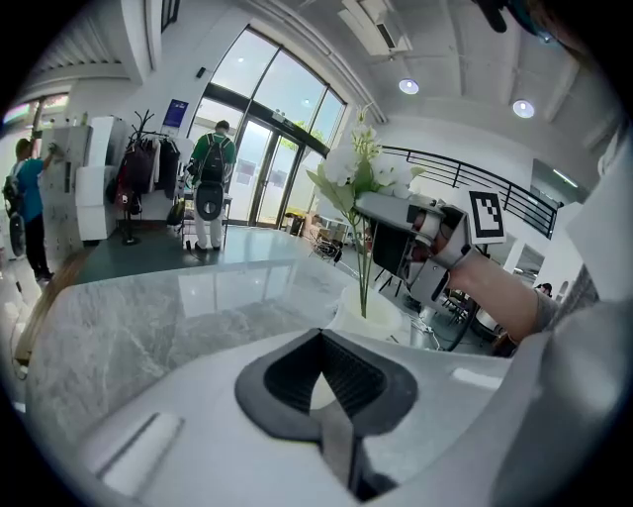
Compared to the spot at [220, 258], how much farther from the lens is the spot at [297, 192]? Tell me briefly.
Depth difference is 2.10 m.

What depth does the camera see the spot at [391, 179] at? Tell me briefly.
Approximately 0.15 m.

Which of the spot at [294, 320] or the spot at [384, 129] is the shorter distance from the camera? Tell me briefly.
The spot at [294, 320], I think.

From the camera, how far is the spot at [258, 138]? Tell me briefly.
It's roughly 2.63 m from the lens.

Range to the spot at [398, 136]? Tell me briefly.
Roughly 3.69 m from the viewpoint.

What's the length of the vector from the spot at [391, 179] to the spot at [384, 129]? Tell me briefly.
It's about 6.05 m.

